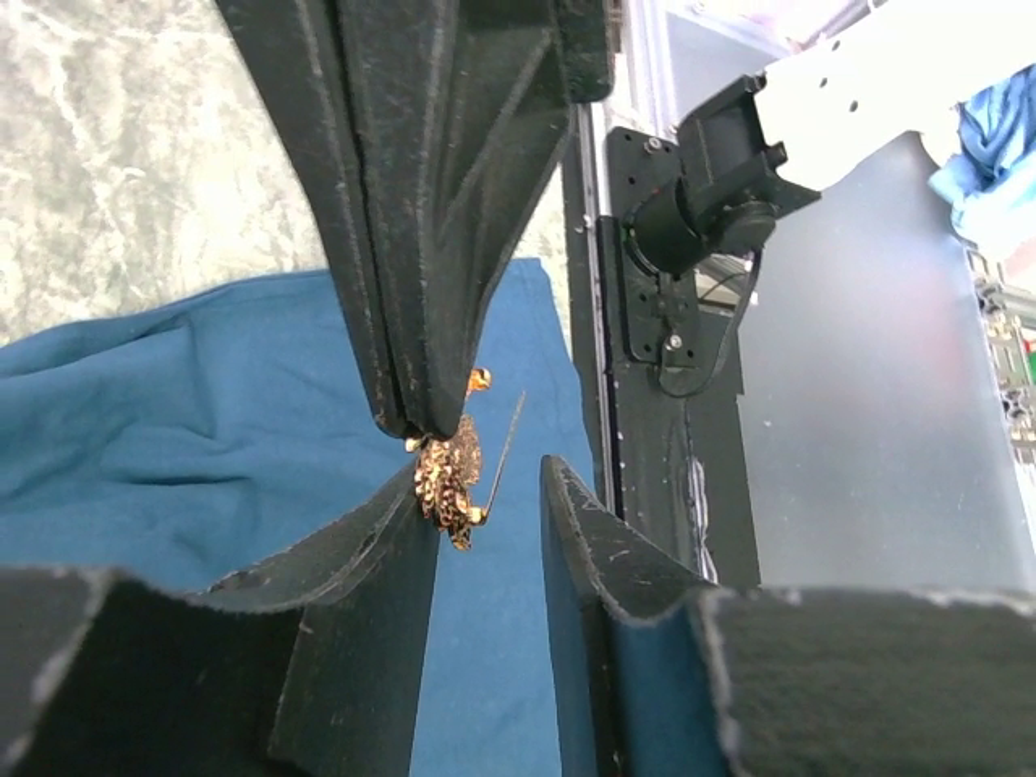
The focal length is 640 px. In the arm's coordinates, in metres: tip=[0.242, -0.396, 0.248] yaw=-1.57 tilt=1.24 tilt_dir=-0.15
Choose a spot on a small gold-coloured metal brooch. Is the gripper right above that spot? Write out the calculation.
Small gold-coloured metal brooch: pixel (447, 470)
Where the gripper would land: (338, 543)
Offset right in the image ≈ -0.017 m, after correcting for the viewing angle (in raw pixels, the point is right of the landing spot)
Offset up in the image ≈ -0.006 m, after correcting for the viewing angle (in raw pixels, the point is above the landing spot)
Image right, in the arm's axes = (cos(yaw), sin(yaw)) = (cos(-1.57), sin(-1.57)) = (0.001, -1.000)
Image up, in the arm's axes = (-sin(yaw), cos(yaw)) = (1.000, 0.001)
Move = offset right · image right + offset up · image up = -0.017 · (0.001, -1.000) + (-0.006) · (1.000, 0.001) = (-0.006, 0.017) m
Target = tip + move = (0.242, -0.396) + (-0.006, 0.017) = (0.236, -0.379) m
Length of the move = √((-0.006)² + 0.017²) = 0.018 m
Lined up (within 0.02 m)? 0.018 < 0.02, so yes
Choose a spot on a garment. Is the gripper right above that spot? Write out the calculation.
Garment: pixel (182, 437)
Where the gripper would land: (338, 543)
Offset right in the image ≈ -0.084 m
Offset up in the image ≈ 0.045 m
Image right, in the arm's axes = (cos(yaw), sin(yaw)) = (cos(-1.57), sin(-1.57)) = (0.001, -1.000)
Image up, in the arm's axes = (-sin(yaw), cos(yaw)) = (1.000, 0.001)
Move = offset right · image right + offset up · image up = -0.084 · (0.001, -1.000) + 0.045 · (1.000, 0.001) = (0.045, 0.084) m
Target = tip + move = (0.242, -0.396) + (0.045, 0.084) = (0.287, -0.312) m
Length of the move = √(0.045² + 0.084²) = 0.095 m
Lined up (within 0.02 m)? 0.095 ≥ 0.02, so no
